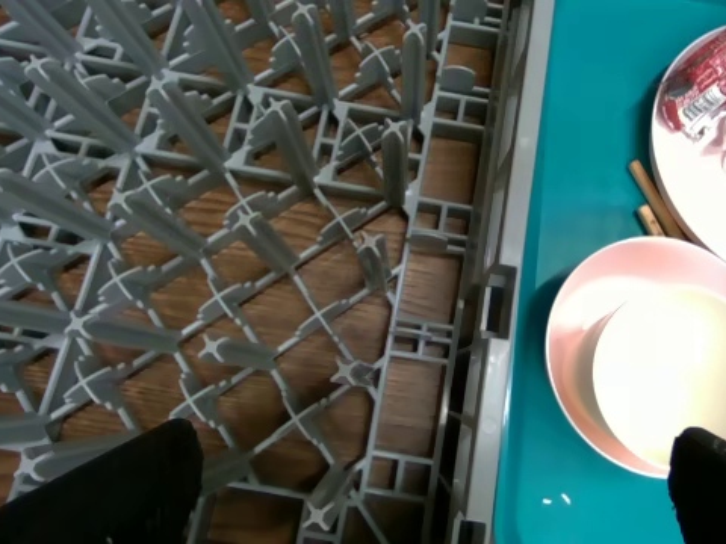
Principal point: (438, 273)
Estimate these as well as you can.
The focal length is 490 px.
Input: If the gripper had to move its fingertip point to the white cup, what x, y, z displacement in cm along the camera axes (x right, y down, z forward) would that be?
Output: (10.5, 1.1, 10.9)
